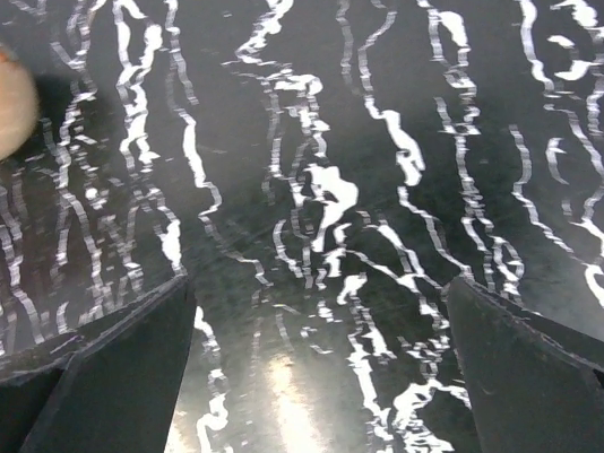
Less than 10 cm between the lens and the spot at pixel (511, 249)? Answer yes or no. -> no
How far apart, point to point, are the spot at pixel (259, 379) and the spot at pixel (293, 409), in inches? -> 1.2 in
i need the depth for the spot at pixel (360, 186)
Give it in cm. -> 28.8 cm
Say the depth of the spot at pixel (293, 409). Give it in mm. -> 287 mm
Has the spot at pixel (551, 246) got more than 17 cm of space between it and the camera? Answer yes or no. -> yes
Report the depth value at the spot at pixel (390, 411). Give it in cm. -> 26.8 cm
